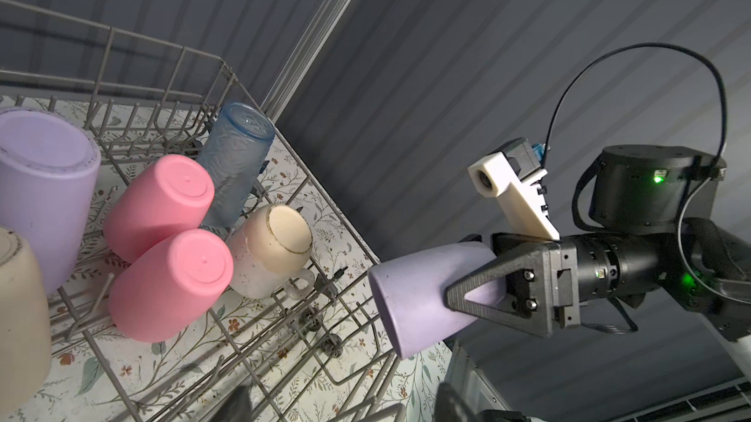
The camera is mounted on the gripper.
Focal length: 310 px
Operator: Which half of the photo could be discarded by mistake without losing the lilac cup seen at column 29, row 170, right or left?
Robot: Right
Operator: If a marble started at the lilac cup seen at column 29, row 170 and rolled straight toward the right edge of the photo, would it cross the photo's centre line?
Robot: Yes
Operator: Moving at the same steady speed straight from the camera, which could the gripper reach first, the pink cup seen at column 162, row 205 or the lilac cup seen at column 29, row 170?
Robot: The lilac cup
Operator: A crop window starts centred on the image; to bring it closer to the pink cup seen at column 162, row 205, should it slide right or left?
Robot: Left
